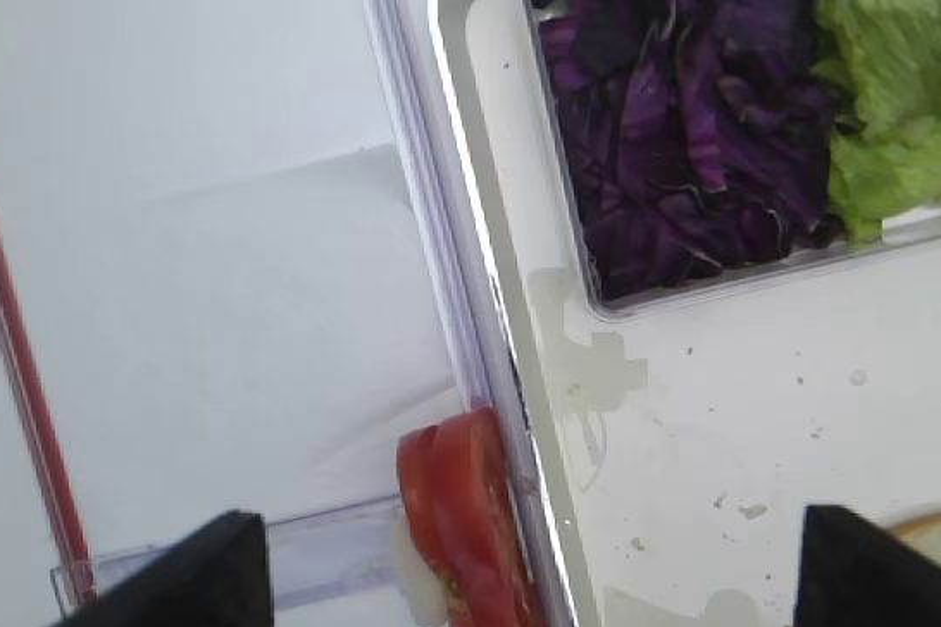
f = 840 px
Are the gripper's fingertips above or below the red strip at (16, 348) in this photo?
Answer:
below
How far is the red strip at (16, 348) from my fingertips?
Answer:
281 mm
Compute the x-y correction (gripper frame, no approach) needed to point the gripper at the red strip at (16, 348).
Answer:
left: 192 mm, down: 38 mm
